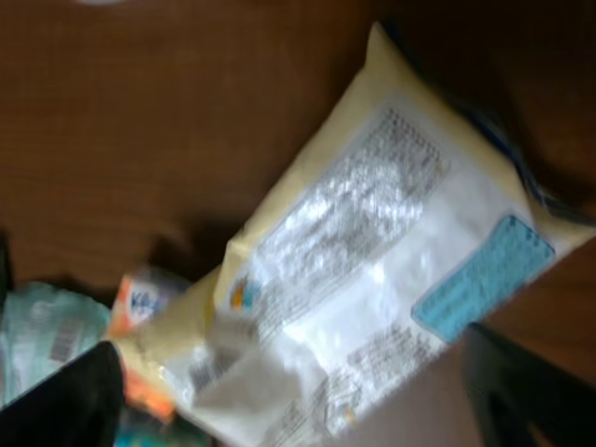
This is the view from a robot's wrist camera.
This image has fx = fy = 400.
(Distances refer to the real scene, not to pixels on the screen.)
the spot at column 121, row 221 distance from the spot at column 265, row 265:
11.1 cm.
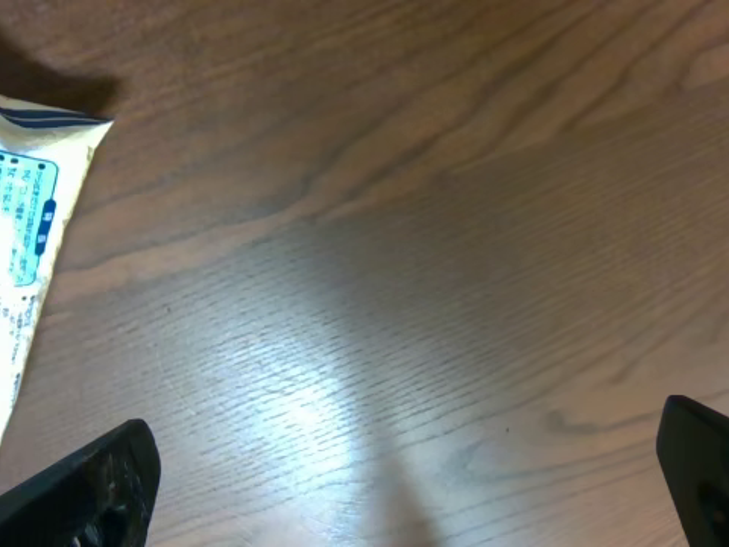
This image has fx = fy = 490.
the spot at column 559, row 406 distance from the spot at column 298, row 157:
23.8 cm.
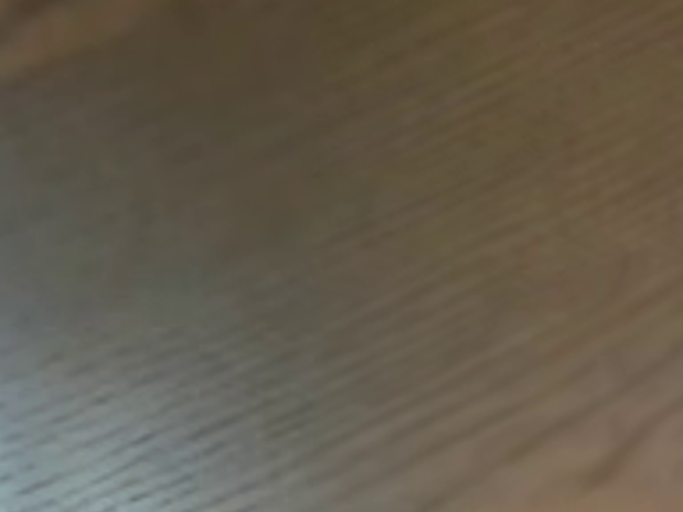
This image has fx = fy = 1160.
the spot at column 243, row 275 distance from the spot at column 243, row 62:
5.5 cm.
